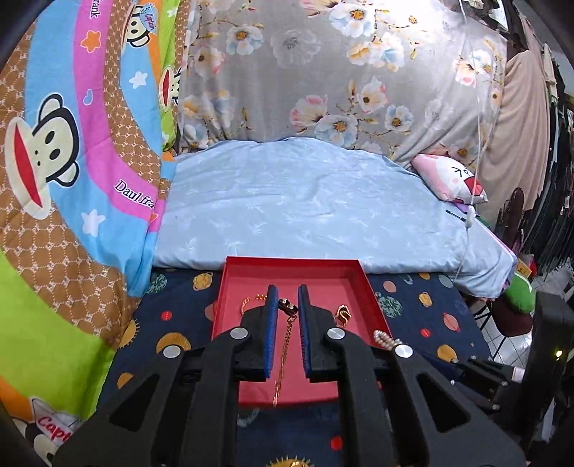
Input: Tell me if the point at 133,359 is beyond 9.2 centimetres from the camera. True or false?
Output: True
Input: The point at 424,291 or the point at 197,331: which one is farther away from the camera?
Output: point at 424,291
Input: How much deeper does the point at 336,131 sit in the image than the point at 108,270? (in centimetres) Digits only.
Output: 72.8
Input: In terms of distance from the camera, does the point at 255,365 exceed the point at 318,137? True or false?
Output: False
